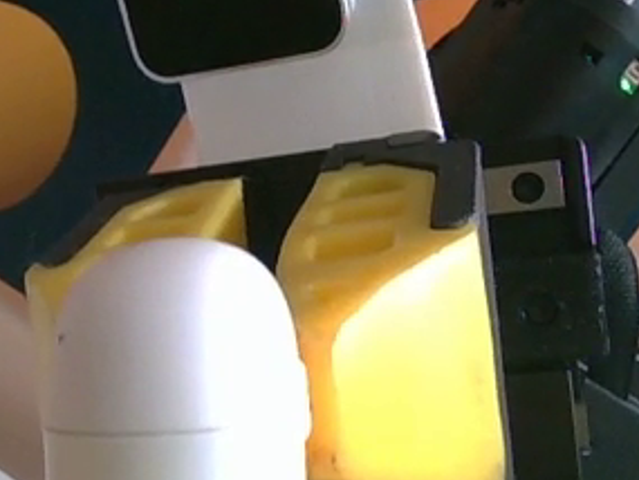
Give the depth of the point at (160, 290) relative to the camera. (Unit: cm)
About 7.4 cm.
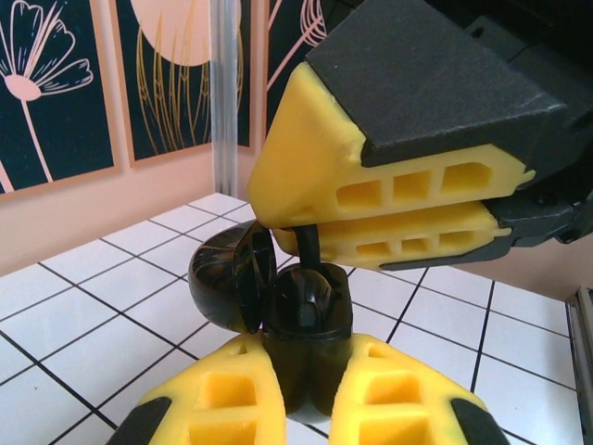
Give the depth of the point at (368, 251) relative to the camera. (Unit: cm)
About 11.4 cm.
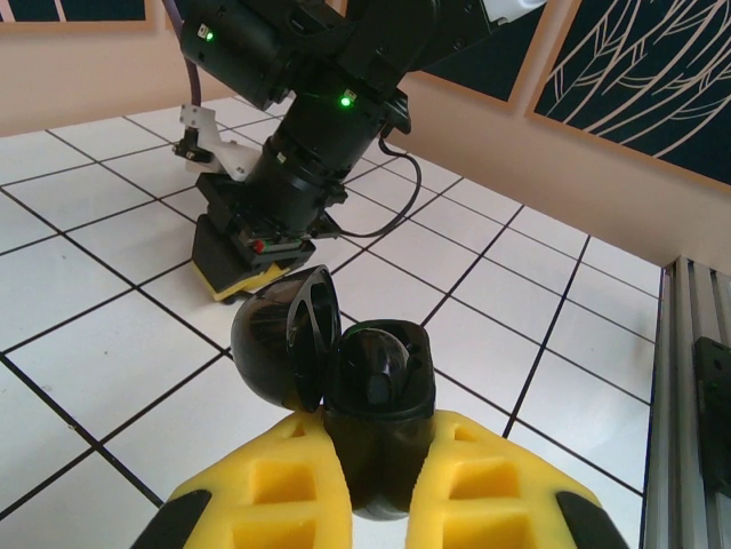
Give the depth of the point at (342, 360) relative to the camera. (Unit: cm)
About 8.4 cm.
